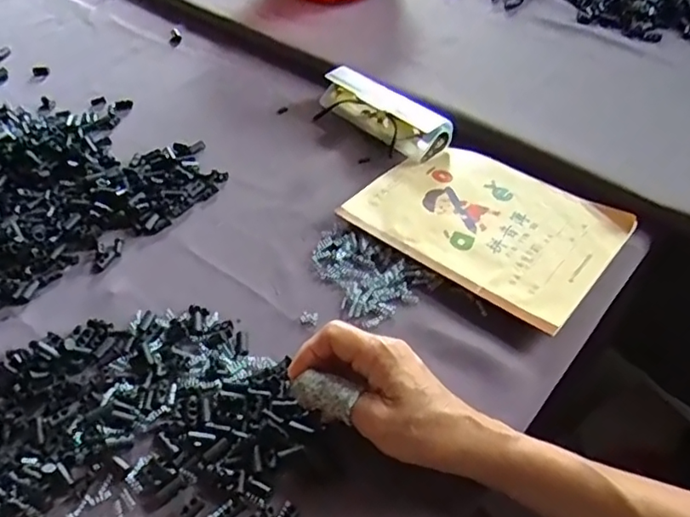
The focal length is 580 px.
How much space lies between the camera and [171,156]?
1.913 feet

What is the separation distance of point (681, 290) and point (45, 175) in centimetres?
61.4

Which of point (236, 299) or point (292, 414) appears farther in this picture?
point (236, 299)

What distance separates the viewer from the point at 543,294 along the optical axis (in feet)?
1.449

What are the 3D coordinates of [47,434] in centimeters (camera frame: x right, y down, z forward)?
(-19.8, 11.8, 38.9)

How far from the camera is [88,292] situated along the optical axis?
0.480 meters

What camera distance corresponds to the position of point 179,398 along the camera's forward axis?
407mm

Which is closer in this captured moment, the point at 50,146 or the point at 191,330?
the point at 191,330

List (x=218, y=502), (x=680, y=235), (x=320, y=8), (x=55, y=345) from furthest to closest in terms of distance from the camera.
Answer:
(x=320, y=8), (x=680, y=235), (x=55, y=345), (x=218, y=502)

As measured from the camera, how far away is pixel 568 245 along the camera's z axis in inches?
18.77

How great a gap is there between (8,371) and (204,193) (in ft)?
0.734

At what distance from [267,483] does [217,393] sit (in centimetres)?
7.5

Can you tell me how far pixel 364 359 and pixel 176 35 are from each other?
59.7 centimetres

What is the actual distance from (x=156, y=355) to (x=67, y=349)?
6.7 centimetres

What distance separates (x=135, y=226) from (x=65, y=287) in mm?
80

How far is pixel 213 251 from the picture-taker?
1.676ft

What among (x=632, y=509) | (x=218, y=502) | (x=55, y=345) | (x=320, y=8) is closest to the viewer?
(x=632, y=509)

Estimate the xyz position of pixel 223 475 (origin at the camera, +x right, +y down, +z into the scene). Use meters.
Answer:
(-0.077, 0.137, 0.367)

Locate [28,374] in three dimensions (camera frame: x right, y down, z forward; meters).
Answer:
(-0.226, 0.083, 0.417)

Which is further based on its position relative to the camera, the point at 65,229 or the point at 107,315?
the point at 65,229

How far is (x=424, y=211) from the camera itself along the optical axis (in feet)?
1.660

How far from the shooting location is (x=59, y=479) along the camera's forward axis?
371 mm

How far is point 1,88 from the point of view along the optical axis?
0.700 m
